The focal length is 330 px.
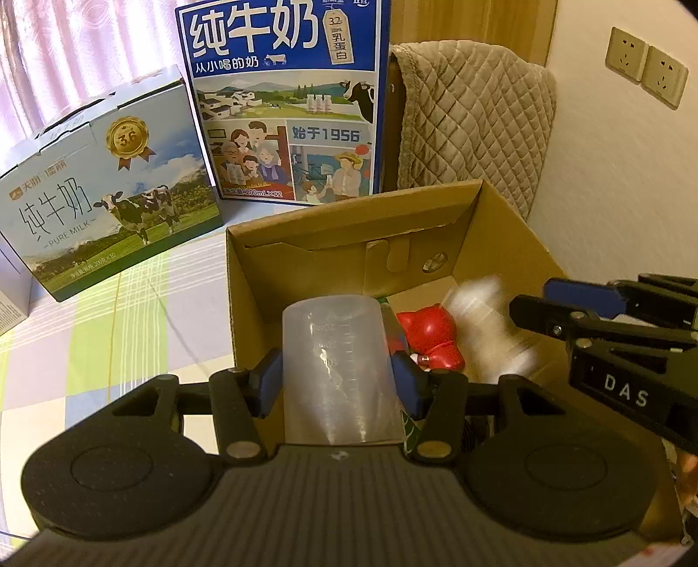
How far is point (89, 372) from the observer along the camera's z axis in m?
0.270

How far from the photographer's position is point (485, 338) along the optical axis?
248 mm

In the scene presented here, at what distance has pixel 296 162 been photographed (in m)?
0.368

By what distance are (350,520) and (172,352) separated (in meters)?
0.305

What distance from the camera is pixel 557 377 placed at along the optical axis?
19.8 cm

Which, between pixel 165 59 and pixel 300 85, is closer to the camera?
pixel 300 85

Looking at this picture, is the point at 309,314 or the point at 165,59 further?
the point at 165,59

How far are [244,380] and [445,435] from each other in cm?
7.0

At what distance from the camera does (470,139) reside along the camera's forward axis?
19.04 inches

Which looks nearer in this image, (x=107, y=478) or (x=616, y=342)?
(x=107, y=478)

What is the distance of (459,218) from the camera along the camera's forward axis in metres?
0.271

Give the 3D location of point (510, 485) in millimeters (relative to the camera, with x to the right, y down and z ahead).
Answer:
(32, 38, 45)

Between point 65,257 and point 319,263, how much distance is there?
1.049 ft

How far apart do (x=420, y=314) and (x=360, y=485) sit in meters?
0.231

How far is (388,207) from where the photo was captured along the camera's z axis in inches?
9.26

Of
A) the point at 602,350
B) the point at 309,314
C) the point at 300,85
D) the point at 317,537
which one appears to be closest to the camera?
the point at 317,537

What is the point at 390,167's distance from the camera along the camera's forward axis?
48.2 cm

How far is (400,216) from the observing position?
24.3 centimetres

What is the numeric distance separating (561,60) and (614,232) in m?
0.372

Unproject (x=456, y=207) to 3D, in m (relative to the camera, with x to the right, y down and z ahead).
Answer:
(0.096, -0.058, 0.252)

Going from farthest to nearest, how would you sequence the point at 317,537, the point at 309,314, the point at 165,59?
1. the point at 165,59
2. the point at 309,314
3. the point at 317,537

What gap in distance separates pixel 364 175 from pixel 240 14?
233 millimetres

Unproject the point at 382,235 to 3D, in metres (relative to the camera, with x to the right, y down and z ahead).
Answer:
(0.034, -0.034, 0.254)
